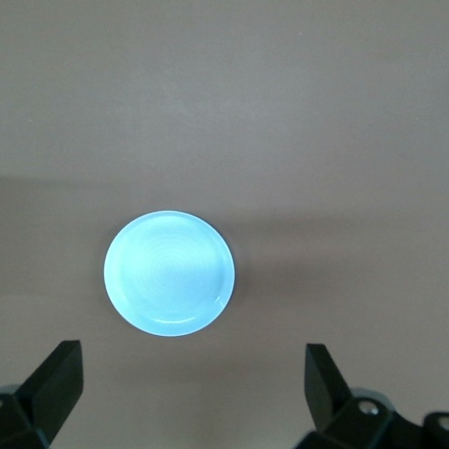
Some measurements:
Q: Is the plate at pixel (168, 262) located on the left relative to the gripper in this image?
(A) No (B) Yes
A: (B)
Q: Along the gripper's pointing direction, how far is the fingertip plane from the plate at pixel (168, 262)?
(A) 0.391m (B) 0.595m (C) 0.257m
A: (A)
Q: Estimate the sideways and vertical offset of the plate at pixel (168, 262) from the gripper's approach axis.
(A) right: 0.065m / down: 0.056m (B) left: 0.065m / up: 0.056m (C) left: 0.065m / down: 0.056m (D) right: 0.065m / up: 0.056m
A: (C)
